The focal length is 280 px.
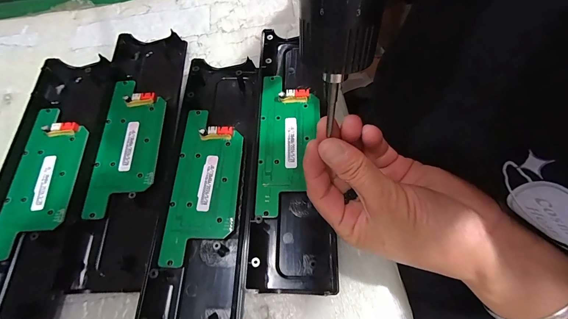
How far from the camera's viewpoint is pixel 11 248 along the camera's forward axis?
22.3 centimetres

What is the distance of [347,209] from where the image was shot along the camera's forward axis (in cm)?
18.5

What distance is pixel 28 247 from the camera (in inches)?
8.84

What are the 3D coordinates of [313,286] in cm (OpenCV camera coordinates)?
(2.2, 9.3, 20.8)

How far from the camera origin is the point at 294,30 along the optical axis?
12.64 inches

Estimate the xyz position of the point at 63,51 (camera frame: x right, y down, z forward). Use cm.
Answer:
(-24.7, -12.1, 31.8)

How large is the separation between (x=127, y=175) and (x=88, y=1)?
0.276 metres

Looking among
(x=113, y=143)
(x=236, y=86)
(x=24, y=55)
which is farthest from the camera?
(x=24, y=55)

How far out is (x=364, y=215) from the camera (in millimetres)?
179

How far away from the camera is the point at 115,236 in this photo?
0.742 ft

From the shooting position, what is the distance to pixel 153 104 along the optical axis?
0.892ft

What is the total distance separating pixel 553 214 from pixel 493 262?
36 mm

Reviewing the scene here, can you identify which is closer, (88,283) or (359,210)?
(359,210)

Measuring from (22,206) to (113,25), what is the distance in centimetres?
21.7

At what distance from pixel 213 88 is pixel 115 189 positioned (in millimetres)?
130

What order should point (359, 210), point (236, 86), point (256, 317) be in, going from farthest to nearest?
point (236, 86)
point (256, 317)
point (359, 210)

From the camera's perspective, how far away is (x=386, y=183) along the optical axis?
0.521 feet

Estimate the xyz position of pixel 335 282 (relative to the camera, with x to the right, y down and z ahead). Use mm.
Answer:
(37, 90, 207)

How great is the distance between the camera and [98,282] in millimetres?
212

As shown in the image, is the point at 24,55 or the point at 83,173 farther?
the point at 24,55

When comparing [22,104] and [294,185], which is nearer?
[294,185]

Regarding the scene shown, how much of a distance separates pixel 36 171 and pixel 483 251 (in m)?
0.337

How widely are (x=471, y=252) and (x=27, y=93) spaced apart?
41.1cm
